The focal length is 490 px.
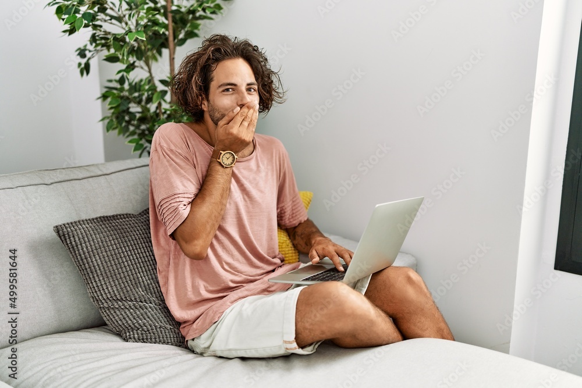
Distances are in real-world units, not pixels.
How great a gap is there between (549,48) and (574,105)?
216 millimetres

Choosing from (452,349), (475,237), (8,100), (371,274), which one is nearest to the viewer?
(452,349)

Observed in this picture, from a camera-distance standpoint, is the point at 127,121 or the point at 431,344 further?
the point at 127,121

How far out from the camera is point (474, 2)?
1622 mm

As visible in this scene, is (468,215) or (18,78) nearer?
(468,215)

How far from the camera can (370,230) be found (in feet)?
3.85

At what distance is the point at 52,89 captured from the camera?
221 cm

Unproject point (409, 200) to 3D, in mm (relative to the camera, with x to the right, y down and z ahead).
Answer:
(315, 19, 1296)

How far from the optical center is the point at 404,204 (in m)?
1.27

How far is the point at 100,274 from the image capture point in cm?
139

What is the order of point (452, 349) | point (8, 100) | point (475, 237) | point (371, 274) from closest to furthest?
1. point (452, 349)
2. point (371, 274)
3. point (475, 237)
4. point (8, 100)

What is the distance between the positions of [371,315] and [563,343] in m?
0.91

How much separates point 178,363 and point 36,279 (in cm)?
48

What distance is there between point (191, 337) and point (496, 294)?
1049 mm

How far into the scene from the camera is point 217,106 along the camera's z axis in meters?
1.52

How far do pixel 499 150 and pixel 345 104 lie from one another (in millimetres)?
640

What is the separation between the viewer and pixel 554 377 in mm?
1086

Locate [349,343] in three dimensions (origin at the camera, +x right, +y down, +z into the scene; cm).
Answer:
(15, 39, 127)

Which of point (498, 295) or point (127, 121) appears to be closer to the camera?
point (498, 295)

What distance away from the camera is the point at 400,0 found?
1786mm

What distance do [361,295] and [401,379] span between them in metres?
0.23

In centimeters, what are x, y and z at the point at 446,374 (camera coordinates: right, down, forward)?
(35, 41, 111)

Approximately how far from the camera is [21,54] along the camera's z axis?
209cm
